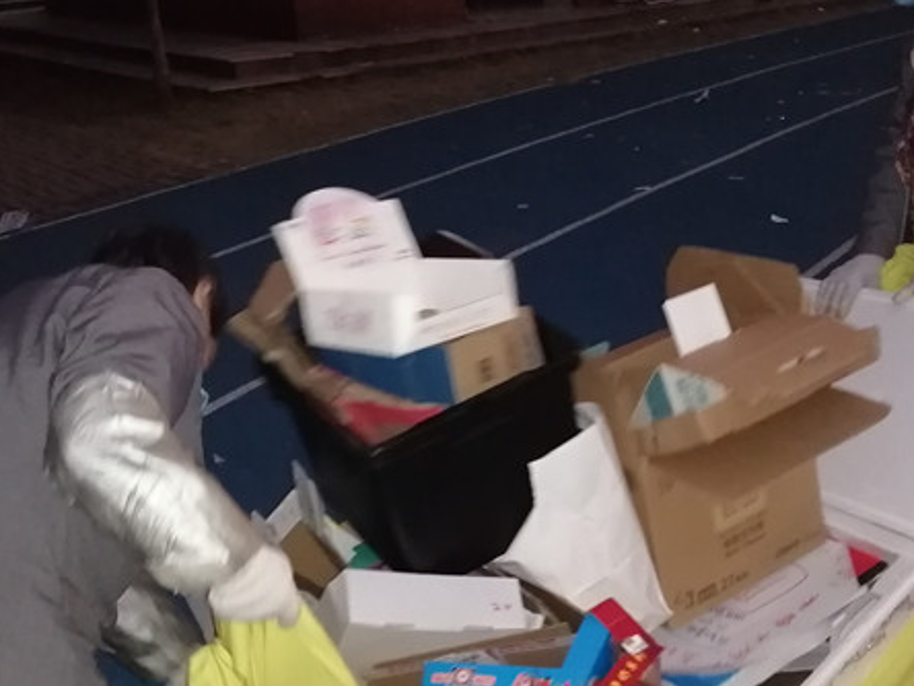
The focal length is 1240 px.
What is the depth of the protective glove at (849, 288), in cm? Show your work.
Edges: (875, 255), (820, 313)
True span: about 15.1 cm
Span in pixels = sqrt((875 - 820)^2 + (313 - 255)^2) = 80 px
Distance = focal length * true span / span in pixels = 1240 * 15.1 / 80 = 234.1 cm
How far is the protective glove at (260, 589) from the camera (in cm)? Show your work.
Edges: (206, 599), (301, 599)
True span: about 13.0 cm
Span in pixels = 301 - 206 = 95 px
Distance = focal length * true span / span in pixels = 1240 * 13.0 / 95 = 169.7 cm
